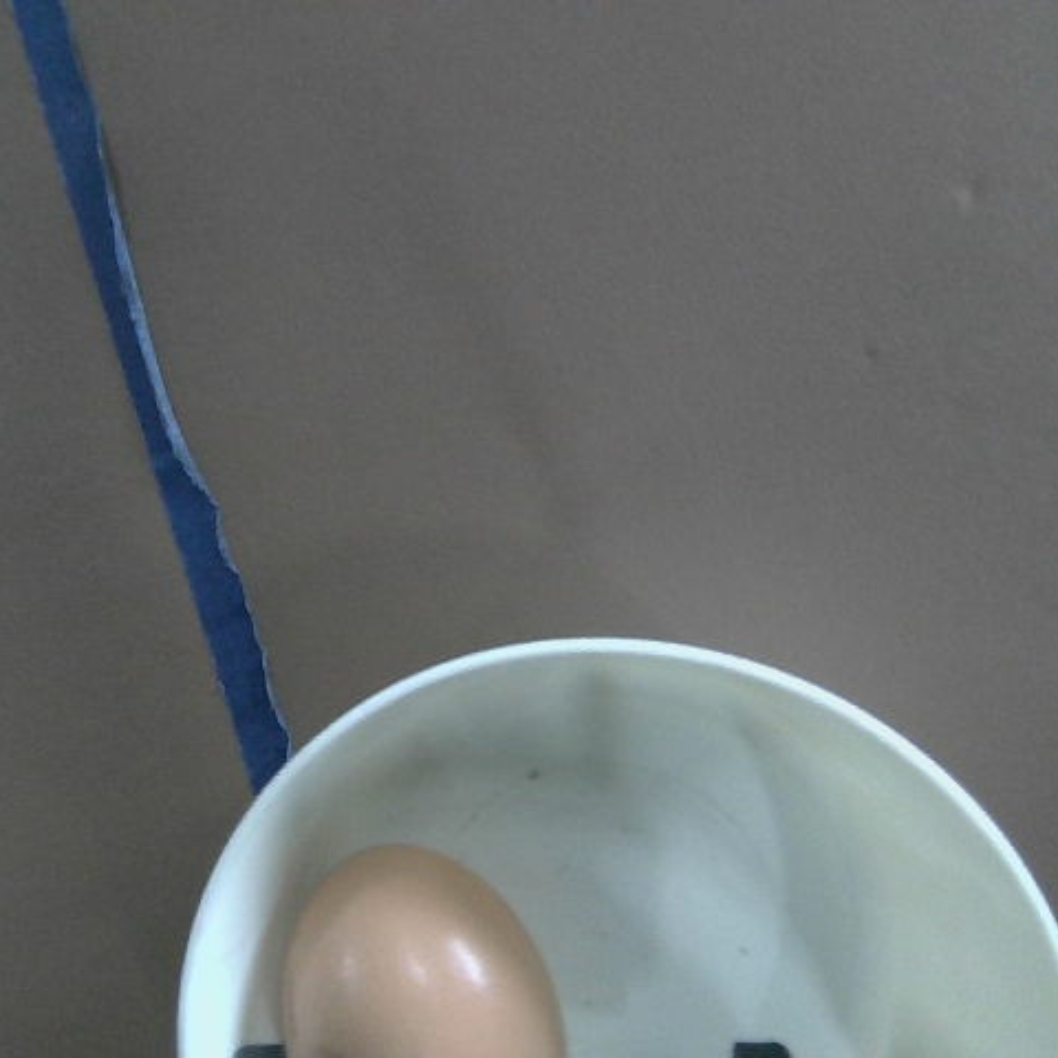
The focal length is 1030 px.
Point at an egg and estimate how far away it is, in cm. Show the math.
Location: (419, 962)
Endpoints: (287, 952), (538, 952)
Size in the image = 538 - 287 = 251 px
True size ≈ 4.0 cm
Depth = focal length * true size / size in the image = 1030 * 4.0 / 251 = 16.4 cm
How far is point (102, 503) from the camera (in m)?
0.193
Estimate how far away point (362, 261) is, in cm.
18.3
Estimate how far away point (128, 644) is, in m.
0.194
